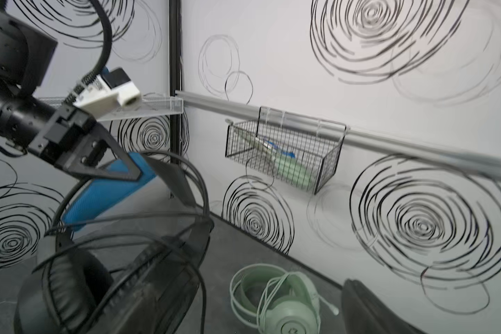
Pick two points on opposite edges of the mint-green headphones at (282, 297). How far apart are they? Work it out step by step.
Actual size ≈ 15.6 cm
Edge pixels: (255, 328), (304, 274)
Size in pixels = √((304 - 255)² + (328 - 274)²) = 73 px
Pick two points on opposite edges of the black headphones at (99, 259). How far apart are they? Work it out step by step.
Actual size ≈ 16.6 cm
Edge pixels: (44, 237), (194, 297)
Size in pixels = √((194 - 44)² + (297 - 237)²) = 162 px
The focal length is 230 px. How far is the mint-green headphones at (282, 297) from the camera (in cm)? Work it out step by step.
Depth = focal length · actual size / size in pixels = 230 · 15.6 / 73 = 49.2 cm
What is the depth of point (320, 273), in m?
0.74
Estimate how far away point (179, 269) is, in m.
0.21
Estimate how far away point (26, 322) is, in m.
0.18
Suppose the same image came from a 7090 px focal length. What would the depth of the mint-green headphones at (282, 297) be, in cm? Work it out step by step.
Depth = focal length · actual size / size in pixels = 7090 · 15.6 / 73 = 1515.1 cm
